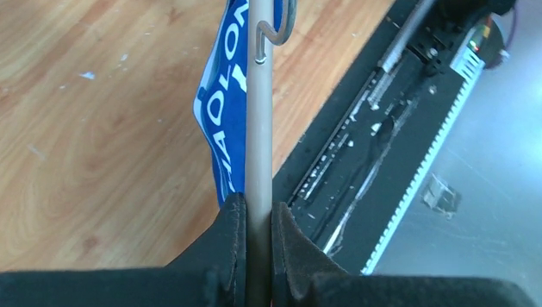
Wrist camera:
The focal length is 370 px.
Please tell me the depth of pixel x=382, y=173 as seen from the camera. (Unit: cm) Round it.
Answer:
47
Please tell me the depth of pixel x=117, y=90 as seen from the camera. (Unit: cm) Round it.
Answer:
39
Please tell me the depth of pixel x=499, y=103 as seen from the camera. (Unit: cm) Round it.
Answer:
55
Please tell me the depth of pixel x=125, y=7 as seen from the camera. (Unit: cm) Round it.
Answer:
41
